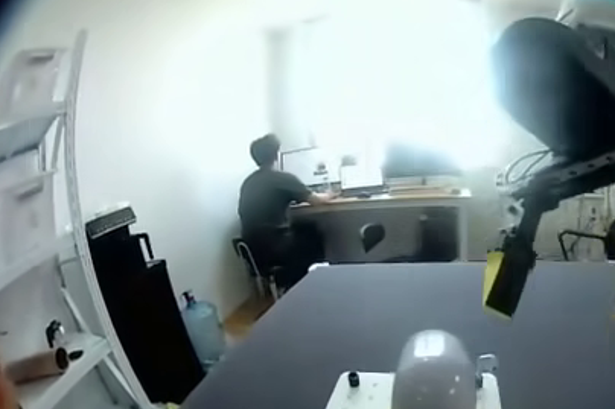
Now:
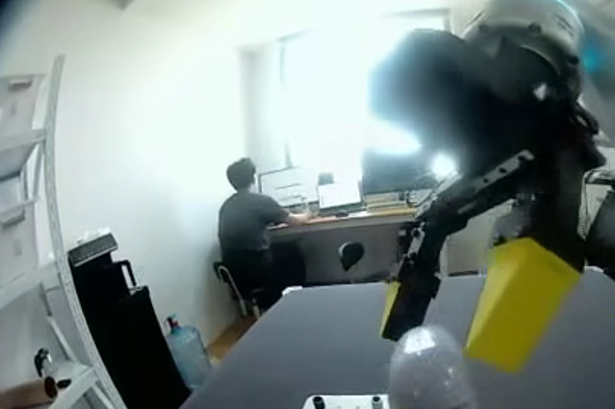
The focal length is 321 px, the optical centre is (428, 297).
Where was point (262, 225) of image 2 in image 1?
[284, 203]
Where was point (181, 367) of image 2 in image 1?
[196, 341]
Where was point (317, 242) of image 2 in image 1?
[337, 222]
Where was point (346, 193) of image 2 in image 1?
[368, 176]
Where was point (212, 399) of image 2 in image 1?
[237, 372]
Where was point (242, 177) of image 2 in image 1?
[266, 153]
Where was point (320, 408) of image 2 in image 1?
[355, 384]
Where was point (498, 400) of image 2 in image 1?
[533, 384]
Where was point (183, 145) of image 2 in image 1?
[206, 121]
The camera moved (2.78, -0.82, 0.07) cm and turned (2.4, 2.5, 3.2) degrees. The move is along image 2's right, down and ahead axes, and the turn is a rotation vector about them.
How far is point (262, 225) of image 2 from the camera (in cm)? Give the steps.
Same point in image 1: (284, 203)
Lens distortion: too large to triangulate
Depth by eye ~ 175.0 cm
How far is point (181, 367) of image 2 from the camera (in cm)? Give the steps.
Same point in image 1: (196, 341)
Lens distortion: too large to triangulate
Depth by eye ~ 127.0 cm
